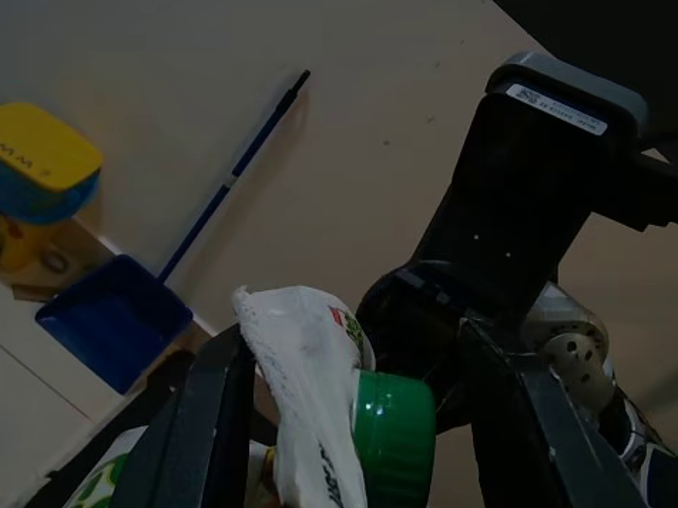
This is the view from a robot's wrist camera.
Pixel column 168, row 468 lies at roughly 7 cm from the camera.
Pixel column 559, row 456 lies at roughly 7 cm from the camera.
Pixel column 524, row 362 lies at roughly 9 cm from the camera.
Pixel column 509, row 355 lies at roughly 9 cm from the camera.
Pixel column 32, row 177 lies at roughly 104 cm from the camera.
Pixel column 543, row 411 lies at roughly 8 cm from the camera.
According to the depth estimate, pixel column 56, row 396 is 104 cm from the camera.
